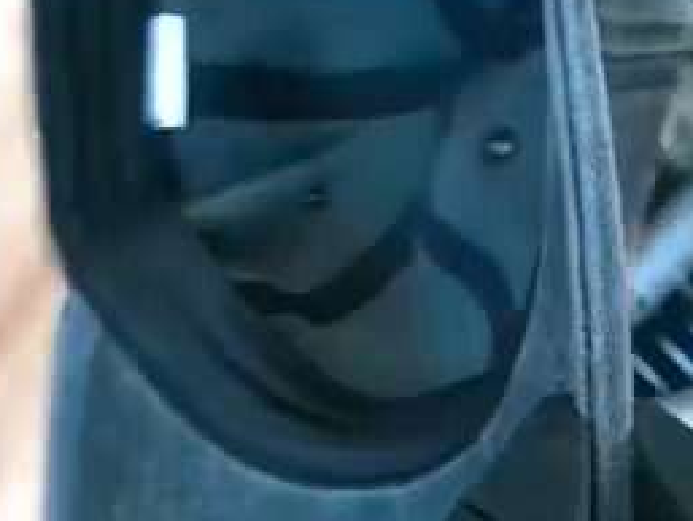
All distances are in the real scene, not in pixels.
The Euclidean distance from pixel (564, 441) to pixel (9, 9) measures 46.9 cm.
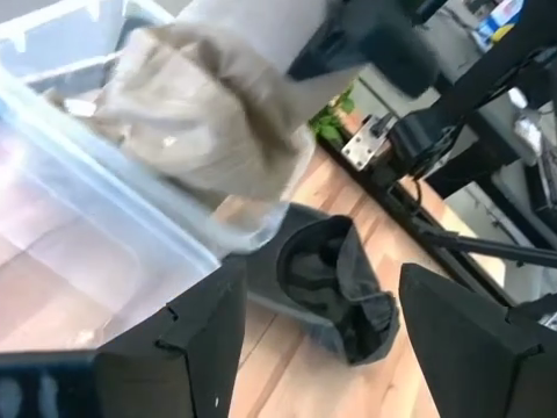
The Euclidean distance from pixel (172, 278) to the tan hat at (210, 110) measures 21.4 cm.
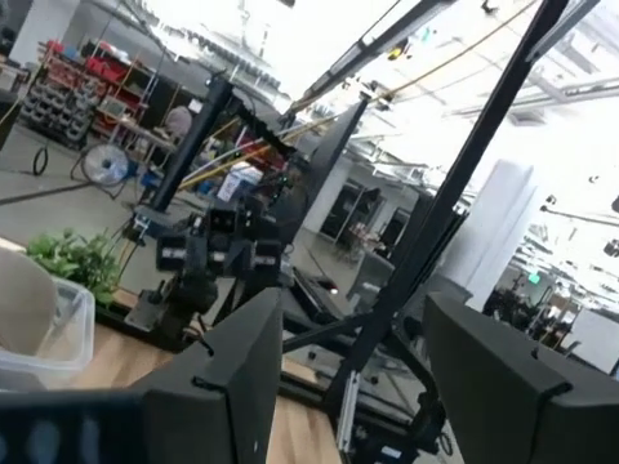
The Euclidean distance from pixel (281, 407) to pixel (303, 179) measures 64.0 cm.
